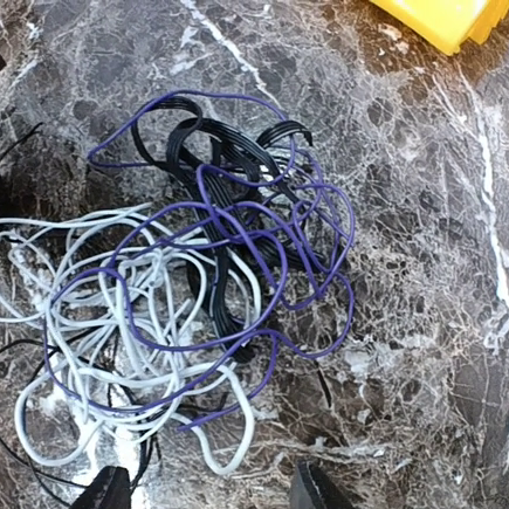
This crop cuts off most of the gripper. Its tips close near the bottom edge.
Fingertips: closer than 56 centimeters to the yellow bin at [445, 22]?
A: No
B: Yes
=> B
